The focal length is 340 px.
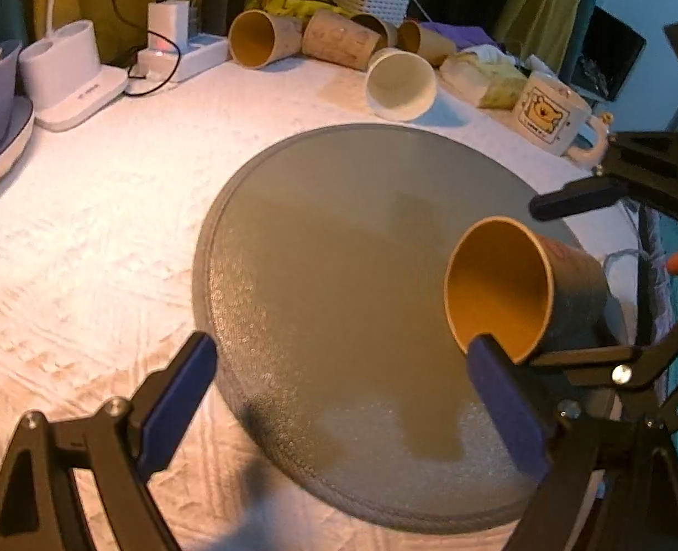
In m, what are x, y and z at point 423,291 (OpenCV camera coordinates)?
(0.048, 0.009, 0.189)

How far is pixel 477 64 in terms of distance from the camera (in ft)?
1.156

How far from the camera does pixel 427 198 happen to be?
0.239 metres

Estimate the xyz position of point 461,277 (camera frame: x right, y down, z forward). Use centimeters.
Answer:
(6.6, 0.2, 17.6)

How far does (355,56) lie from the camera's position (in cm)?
34.0

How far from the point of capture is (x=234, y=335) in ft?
0.493

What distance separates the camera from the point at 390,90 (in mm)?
300

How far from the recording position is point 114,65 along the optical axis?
259 millimetres

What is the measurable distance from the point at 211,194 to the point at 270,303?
87 millimetres

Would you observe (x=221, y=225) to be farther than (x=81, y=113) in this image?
No

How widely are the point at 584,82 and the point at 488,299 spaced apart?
1585mm

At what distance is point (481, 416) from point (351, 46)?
0.387 meters

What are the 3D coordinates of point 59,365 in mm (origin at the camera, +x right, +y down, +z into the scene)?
(-132, 46, 116)

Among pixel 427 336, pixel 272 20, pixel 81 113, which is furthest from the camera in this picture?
pixel 272 20

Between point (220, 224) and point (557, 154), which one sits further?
point (557, 154)

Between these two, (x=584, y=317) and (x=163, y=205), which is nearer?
(x=584, y=317)

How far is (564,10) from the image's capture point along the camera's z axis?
67.5 cm

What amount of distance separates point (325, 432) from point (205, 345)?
0.217ft

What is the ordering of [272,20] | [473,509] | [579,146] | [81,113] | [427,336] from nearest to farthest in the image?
[473,509] < [427,336] < [81,113] < [272,20] < [579,146]

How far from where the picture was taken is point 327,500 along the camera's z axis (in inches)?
4.61

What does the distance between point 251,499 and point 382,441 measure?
61 mm

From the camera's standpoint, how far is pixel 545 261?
0.119m

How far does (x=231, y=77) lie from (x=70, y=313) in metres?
0.288
